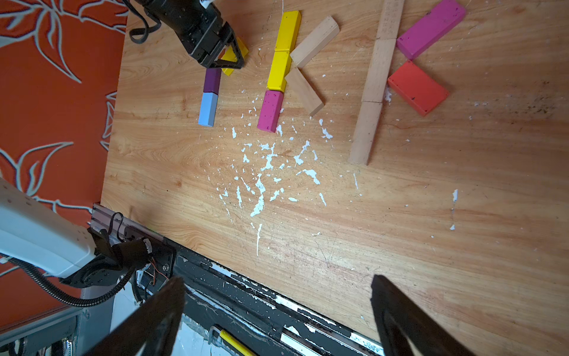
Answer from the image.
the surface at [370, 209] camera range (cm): 26.2
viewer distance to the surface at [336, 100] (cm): 29.2
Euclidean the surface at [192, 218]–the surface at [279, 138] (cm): 24.4
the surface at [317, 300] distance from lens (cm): 28.4
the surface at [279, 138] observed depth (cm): 33.3
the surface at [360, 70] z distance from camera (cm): 28.0
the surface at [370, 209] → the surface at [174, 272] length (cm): 41.1
